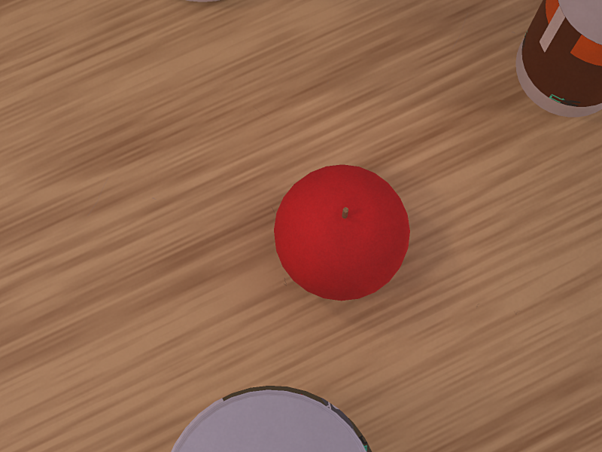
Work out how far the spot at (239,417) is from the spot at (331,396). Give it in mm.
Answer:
154 millimetres
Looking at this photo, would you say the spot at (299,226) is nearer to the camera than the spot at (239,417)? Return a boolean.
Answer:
False
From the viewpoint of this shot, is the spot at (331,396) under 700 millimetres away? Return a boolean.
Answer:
True
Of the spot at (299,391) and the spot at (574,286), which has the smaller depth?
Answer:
The spot at (299,391)
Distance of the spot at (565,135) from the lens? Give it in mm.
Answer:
516 millimetres
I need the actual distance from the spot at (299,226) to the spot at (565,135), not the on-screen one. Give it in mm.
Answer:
166 millimetres
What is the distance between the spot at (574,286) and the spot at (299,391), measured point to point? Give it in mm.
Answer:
203 millimetres
